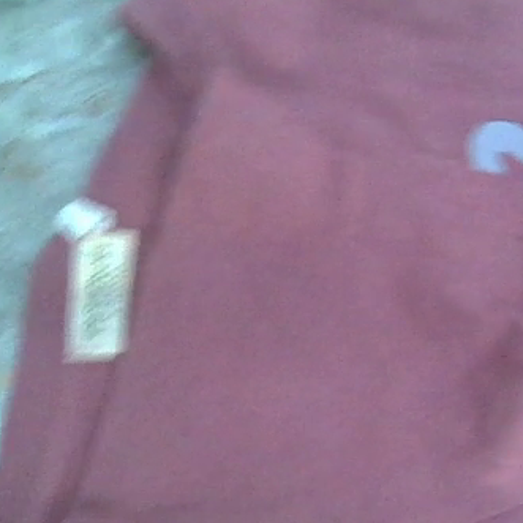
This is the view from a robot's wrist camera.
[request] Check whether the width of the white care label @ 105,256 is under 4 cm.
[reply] Yep
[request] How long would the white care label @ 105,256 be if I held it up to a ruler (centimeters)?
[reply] 4.3 cm
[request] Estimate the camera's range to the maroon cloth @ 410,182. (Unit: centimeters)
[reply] 22.8 cm
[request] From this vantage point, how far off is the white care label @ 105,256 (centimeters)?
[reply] 20.8 cm
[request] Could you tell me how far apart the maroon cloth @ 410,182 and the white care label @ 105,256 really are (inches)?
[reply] 4.4 in
